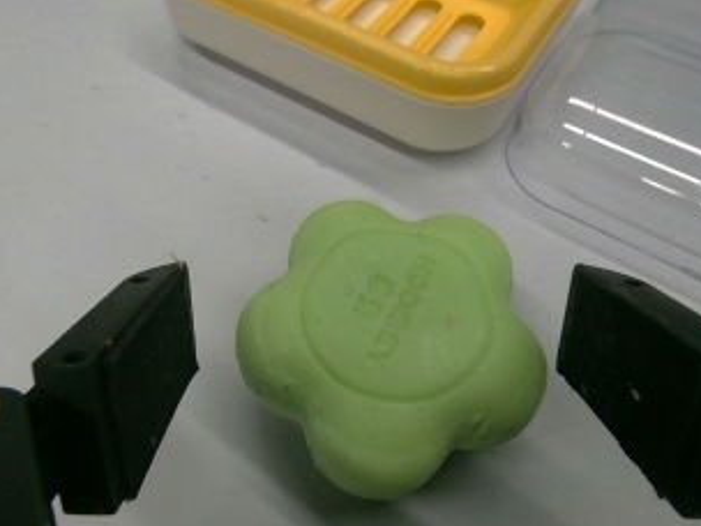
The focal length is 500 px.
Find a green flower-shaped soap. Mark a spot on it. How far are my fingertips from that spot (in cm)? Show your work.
Where the fingertips would meet: at (373, 303), depth ≈ 11.2 cm
Green flower-shaped soap: at (395, 344), depth ≈ 9.7 cm
Ahead = object depth − fingertip depth = 9.7 − 11.2 = -1.5 cm
Right of the fingertips ≈ 0.3 cm
Down from the fingertips ≈ 0.7 cm
Distance = √(ahead² + right² + down²) = √((-1.5)² + 0.3² + 0.7²) = 1.7 cm
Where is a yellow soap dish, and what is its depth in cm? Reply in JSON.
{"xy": [388, 42], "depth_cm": 13.6}
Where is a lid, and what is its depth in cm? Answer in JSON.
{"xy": [688, 137], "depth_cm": 16.6}
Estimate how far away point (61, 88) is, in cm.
18.2
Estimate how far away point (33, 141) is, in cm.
17.0
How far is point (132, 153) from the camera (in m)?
0.167
